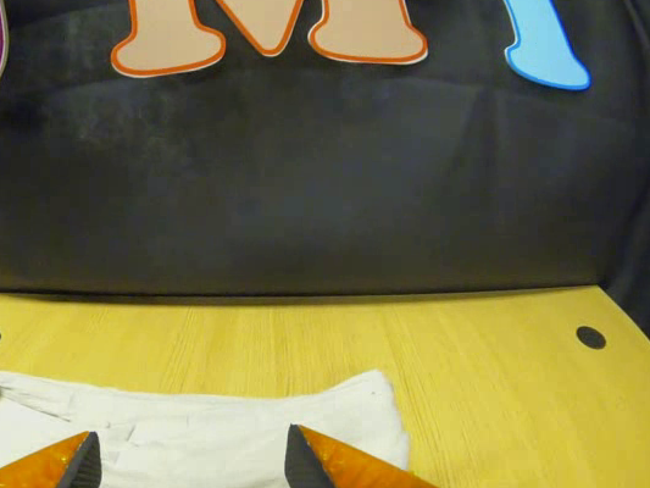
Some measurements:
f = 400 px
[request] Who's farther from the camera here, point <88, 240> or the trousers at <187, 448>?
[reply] point <88, 240>
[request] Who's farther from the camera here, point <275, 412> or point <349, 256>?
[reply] point <349, 256>
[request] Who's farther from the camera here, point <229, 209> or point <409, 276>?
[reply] point <409, 276>
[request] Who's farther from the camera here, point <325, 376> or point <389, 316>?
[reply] point <389, 316>
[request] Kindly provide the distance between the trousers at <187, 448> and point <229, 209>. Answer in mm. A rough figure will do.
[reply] ~321 mm
